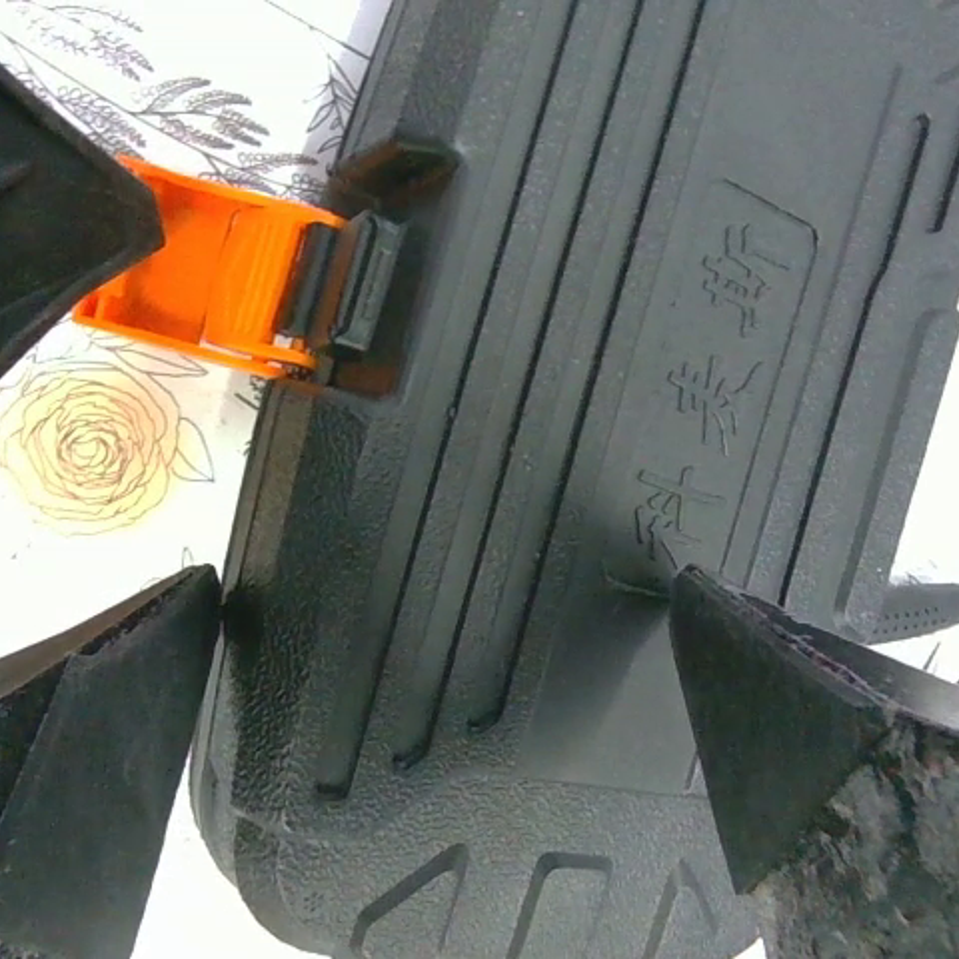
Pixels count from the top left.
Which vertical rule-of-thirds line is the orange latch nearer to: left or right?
Left.
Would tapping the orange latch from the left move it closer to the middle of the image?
Yes.
